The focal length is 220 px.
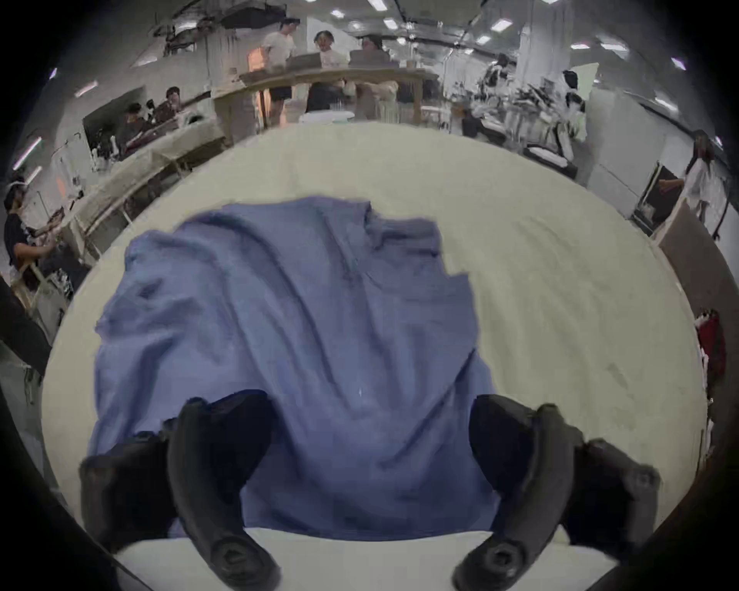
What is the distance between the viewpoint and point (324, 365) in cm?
11.6

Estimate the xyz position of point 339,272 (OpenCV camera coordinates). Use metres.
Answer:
(-0.021, -0.017, 0.149)

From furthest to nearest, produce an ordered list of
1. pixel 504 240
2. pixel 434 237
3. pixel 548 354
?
pixel 504 240, pixel 434 237, pixel 548 354

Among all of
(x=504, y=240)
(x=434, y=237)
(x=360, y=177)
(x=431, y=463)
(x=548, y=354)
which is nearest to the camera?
(x=431, y=463)

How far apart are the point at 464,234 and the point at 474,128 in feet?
11.076

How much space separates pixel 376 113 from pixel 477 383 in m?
2.273

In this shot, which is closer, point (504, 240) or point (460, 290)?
point (460, 290)

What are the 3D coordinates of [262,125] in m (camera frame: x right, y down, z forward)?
(-1.184, -1.876, 1.736)

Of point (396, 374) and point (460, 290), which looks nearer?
point (396, 374)

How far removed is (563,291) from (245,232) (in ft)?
1.013

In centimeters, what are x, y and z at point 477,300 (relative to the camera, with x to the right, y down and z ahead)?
(8.3, 0.3, 15.6)

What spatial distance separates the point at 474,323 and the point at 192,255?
0.248 meters

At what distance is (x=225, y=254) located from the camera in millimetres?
157

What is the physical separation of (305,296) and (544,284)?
8.39 inches

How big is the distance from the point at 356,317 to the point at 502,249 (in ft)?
0.557

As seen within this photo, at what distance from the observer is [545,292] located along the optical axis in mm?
164

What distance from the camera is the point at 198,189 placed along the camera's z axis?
0.959 ft

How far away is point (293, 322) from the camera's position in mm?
129

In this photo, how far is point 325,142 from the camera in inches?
15.91

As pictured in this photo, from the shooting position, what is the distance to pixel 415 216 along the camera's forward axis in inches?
8.69

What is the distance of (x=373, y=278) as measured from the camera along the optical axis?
151 millimetres

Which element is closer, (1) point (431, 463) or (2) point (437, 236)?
(1) point (431, 463)

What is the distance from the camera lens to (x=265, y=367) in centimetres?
11.4
